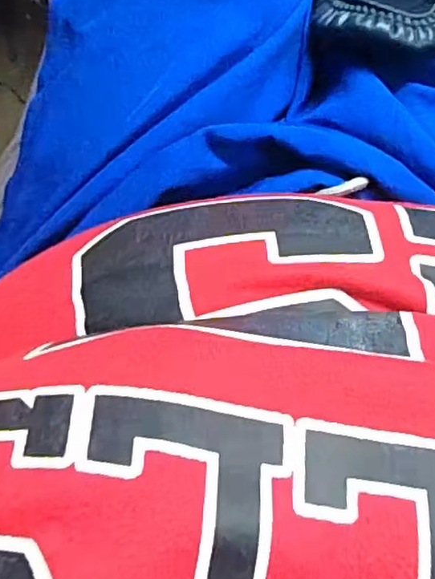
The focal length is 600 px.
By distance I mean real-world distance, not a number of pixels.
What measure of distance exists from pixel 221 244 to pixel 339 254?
43 mm

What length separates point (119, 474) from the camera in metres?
0.138

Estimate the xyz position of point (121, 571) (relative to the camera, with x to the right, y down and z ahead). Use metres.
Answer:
(-0.017, 0.052, 0.128)

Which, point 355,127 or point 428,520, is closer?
point 428,520

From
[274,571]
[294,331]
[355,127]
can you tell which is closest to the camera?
[274,571]

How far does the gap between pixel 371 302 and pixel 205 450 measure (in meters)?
0.084

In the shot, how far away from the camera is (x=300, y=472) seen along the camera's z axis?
0.460 ft

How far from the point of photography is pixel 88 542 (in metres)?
0.131

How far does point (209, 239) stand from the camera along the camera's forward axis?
22.1 cm

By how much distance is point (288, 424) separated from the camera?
14.6 cm

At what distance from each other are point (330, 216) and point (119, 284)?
0.263 ft

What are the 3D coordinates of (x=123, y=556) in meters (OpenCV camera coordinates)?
(-0.017, 0.050, 0.129)

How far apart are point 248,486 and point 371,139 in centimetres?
20.3

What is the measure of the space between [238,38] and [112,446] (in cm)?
22.5

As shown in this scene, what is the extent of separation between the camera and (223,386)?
151 millimetres

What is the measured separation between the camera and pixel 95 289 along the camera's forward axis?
0.726ft

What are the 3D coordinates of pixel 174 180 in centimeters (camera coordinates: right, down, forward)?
(-1.9, -5.2, 27.8)

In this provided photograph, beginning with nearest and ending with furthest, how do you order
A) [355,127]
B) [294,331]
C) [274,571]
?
[274,571] < [294,331] < [355,127]

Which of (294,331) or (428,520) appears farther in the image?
(294,331)

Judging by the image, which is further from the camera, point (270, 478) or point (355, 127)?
point (355, 127)

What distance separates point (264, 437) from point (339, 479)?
0.062ft

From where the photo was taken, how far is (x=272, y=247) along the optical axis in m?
0.214

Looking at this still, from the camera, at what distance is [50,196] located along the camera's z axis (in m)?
0.307
